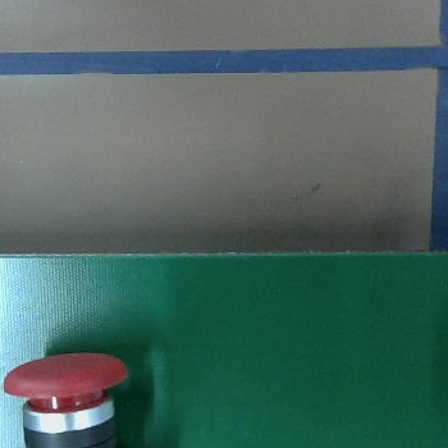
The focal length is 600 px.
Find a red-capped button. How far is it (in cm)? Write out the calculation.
Pixel: (64, 383)
Edge pixels: (4, 382), (118, 382)
Span in pixels = 118 - 4 = 114 px
Physical span ~ 3.6 cm
Depth = focal length * physical span / span in pixels = 600 * 3.6 / 114 = 18.9 cm
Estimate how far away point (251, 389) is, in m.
0.20
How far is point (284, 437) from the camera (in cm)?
20.1
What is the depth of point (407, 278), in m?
0.19
